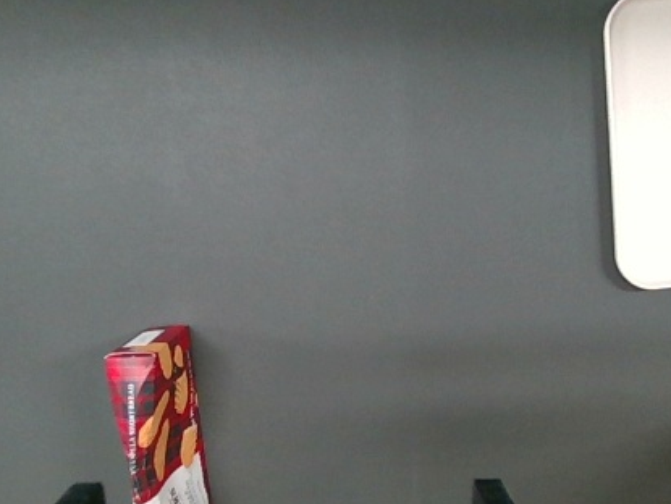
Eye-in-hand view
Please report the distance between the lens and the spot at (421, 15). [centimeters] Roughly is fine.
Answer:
Approximately 57 cm.
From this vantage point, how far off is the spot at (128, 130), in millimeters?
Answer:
I'd say 573 mm.
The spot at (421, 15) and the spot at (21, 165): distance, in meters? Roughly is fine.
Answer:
About 0.39 m, straight-line.
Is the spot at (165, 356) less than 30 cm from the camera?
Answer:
No.
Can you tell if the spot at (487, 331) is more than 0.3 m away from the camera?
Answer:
Yes.
